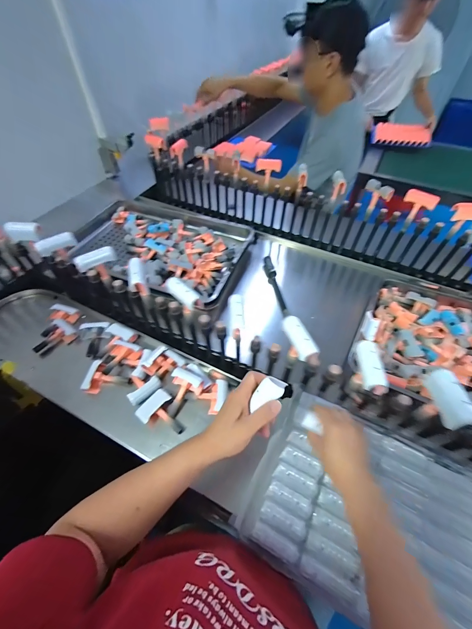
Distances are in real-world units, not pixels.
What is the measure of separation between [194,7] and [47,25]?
857 millimetres

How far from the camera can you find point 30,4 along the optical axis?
2.444 ft

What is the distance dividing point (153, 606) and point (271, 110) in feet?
7.107

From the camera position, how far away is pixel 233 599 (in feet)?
0.818

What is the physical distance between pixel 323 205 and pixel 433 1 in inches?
51.89

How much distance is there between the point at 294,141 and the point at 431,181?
2.969ft

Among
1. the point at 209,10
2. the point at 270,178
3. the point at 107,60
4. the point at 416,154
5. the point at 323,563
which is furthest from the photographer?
the point at 416,154

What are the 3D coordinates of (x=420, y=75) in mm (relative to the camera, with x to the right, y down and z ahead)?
(1095, -1423, 1576)

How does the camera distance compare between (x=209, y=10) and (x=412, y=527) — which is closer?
(x=412, y=527)

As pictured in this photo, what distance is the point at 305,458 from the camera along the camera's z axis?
462 millimetres

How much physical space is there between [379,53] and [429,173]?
782mm

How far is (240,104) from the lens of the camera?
5.172ft

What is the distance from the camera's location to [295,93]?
1215 mm

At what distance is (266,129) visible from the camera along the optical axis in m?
1.748

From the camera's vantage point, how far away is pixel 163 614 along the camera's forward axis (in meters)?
0.218

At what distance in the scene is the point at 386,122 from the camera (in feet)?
5.768

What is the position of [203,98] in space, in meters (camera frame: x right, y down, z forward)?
(-0.151, -0.995, 1.222)

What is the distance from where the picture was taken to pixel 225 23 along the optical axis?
1.470 metres

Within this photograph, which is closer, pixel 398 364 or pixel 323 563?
pixel 323 563

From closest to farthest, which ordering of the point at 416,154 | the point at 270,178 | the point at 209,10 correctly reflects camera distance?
the point at 270,178
the point at 209,10
the point at 416,154

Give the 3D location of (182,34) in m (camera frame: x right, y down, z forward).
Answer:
(-0.260, -1.361, 1.289)

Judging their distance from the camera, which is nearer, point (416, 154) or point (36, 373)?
point (36, 373)

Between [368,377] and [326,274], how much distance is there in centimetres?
71.0
